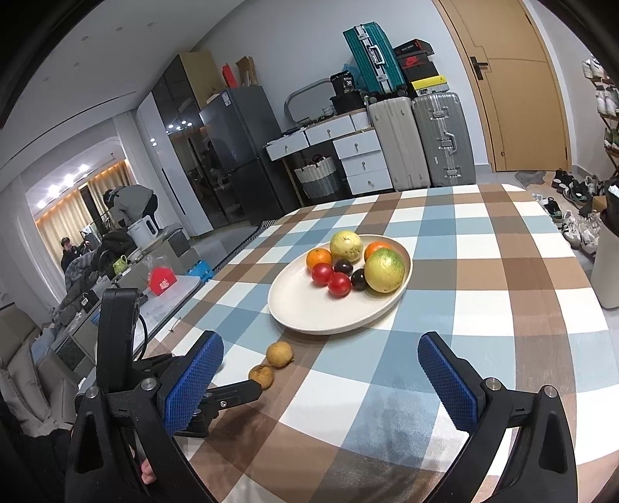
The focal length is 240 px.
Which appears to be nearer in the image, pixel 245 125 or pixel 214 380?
pixel 214 380

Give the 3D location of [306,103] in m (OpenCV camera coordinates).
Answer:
(-0.136, -1.714, 2.046)

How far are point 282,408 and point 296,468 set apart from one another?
70 mm

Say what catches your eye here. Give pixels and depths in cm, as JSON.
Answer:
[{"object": "cream plate", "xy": [294, 310], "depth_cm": 32.9}]

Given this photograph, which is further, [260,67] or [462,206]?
[260,67]

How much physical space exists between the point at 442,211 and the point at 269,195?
228.5cm

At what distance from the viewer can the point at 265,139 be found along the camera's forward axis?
2.226 m

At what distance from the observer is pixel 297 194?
2.603 meters

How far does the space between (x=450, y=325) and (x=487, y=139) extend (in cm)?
236.4

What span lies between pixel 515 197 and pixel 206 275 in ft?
5.225

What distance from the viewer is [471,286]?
0.816 feet

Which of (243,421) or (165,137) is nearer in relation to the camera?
(243,421)

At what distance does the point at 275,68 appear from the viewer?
6.081 feet

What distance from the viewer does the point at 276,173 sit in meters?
2.408

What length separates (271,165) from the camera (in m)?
2.347

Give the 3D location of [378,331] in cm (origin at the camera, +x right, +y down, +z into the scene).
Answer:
(6.6, 7.1, 25.2)

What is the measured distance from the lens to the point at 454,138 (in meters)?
1.356

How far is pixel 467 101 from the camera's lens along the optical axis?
1447 mm
